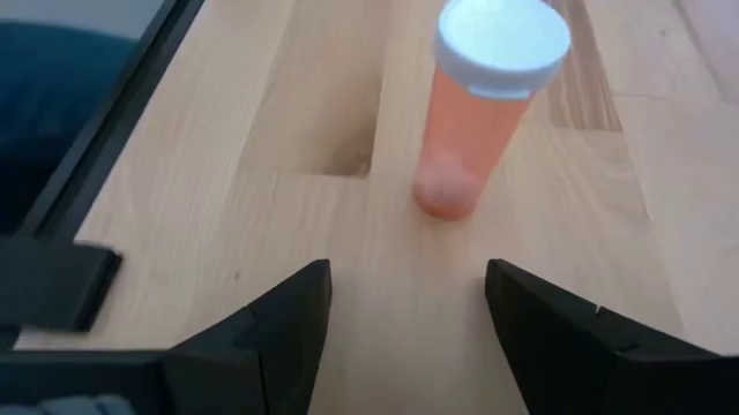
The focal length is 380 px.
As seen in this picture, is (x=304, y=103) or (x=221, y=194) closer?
(x=221, y=194)

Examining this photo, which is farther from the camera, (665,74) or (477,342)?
(665,74)

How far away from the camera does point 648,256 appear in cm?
11.5

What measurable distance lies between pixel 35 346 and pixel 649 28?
0.857ft

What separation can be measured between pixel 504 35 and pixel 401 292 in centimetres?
7.1

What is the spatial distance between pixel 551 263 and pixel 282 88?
118 mm

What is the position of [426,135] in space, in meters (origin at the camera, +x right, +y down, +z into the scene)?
(0.014, -0.019, 0.098)

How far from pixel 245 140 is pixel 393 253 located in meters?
0.069

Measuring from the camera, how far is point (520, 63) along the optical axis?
70 mm

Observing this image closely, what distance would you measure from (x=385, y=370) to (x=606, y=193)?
9.5 centimetres

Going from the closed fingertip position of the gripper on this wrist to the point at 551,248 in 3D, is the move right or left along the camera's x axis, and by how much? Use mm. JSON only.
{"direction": "right", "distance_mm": 46}

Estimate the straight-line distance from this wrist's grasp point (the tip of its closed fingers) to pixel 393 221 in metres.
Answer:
0.019

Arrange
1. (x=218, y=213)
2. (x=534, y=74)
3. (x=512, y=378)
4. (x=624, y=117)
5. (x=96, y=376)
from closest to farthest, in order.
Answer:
1. (x=96, y=376)
2. (x=534, y=74)
3. (x=512, y=378)
4. (x=218, y=213)
5. (x=624, y=117)

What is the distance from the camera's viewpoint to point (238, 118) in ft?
0.465

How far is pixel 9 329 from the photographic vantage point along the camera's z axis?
100mm

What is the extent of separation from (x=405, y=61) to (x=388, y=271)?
0.309 feet

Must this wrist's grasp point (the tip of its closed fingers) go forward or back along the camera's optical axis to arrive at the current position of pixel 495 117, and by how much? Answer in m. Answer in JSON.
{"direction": "back", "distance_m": 0.031}

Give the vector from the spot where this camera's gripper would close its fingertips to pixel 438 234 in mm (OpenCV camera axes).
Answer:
(10, -11, 9)

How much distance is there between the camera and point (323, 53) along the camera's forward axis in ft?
0.527

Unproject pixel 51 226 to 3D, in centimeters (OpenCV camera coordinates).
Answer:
(-10.2, 0.5, 11.7)

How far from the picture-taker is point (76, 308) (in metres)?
0.101

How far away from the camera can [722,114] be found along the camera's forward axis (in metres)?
0.145

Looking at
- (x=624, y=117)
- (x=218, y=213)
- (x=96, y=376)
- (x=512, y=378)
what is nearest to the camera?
(x=96, y=376)

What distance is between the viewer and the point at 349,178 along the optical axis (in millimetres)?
129

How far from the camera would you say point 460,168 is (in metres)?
0.097

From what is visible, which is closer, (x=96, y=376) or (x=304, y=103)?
(x=96, y=376)

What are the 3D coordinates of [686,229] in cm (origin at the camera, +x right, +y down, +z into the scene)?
(10.2, 0.7, 12.0)
